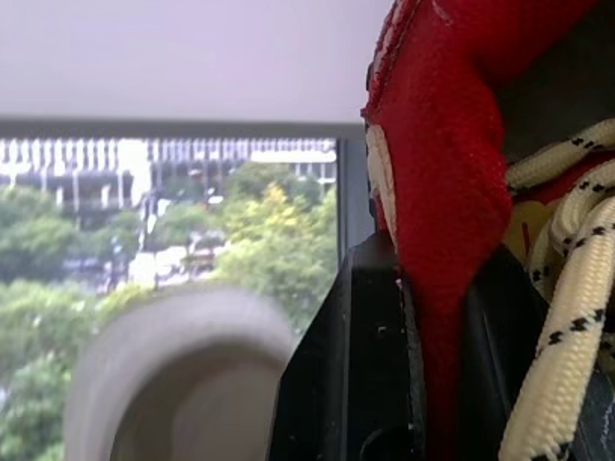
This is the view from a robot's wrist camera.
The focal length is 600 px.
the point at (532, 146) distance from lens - 9.5 cm
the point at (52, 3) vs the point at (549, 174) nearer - the point at (549, 174)
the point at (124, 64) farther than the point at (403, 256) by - 82.7 cm
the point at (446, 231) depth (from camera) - 7.0 cm
